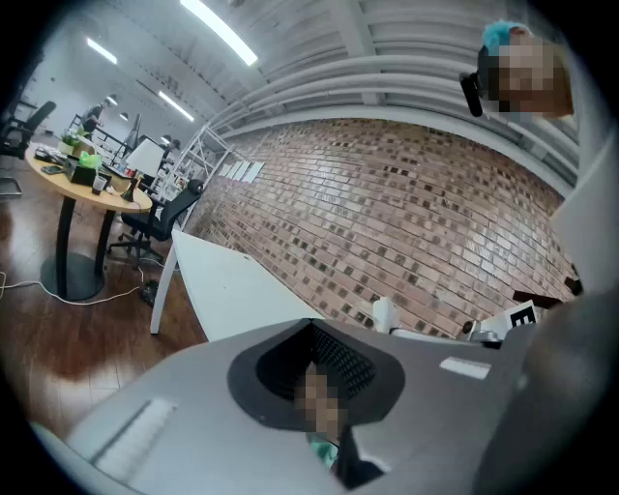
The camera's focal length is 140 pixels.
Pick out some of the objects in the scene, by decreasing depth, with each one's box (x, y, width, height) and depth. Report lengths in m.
white metal shelf: [158, 124, 88, 106]; 1.934 m
white paper sheet: [243, 162, 21, 21]; 1.568 m

